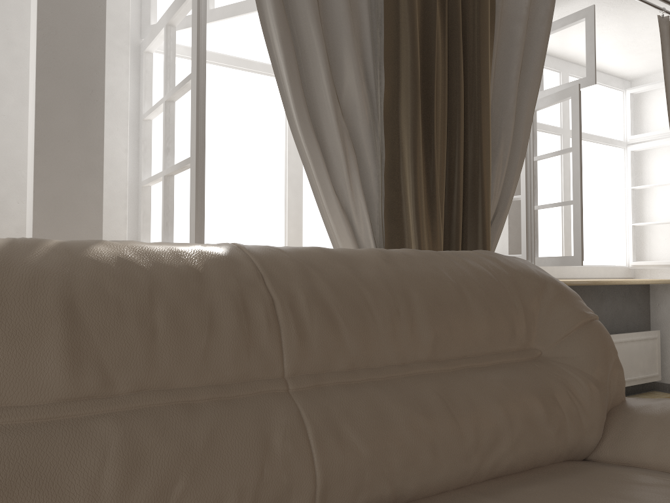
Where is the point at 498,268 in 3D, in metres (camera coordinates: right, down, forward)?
(0.38, 0.04, 1.36)

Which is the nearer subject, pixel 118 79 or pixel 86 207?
pixel 86 207

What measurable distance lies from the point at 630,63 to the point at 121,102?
3476 millimetres

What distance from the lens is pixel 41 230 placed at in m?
1.76

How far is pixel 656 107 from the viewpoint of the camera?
423 centimetres

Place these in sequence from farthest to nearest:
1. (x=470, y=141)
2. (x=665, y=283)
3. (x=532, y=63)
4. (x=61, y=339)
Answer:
(x=665, y=283), (x=532, y=63), (x=470, y=141), (x=61, y=339)

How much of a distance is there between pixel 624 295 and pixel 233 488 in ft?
12.9

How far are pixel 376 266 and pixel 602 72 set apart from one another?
12.5 ft

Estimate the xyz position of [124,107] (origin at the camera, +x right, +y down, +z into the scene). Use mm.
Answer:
(-820, -560, 2263)

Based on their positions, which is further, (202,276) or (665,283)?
(665,283)

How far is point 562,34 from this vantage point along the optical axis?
3.55 m

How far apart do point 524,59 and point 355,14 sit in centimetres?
91

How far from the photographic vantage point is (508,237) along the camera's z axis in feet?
9.51

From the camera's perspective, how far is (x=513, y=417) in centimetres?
107

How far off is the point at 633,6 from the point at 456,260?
266 cm

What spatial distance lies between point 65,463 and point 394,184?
1.47 meters

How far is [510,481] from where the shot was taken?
1065 mm

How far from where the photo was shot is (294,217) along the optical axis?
2.78 m

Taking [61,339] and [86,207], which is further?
[86,207]

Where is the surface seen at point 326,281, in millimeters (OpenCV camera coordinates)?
(-15, 56, 1059)

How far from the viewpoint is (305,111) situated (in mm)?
1861

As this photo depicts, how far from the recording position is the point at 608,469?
1104mm

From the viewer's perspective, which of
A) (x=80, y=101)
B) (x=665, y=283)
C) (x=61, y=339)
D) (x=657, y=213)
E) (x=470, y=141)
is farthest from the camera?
(x=657, y=213)
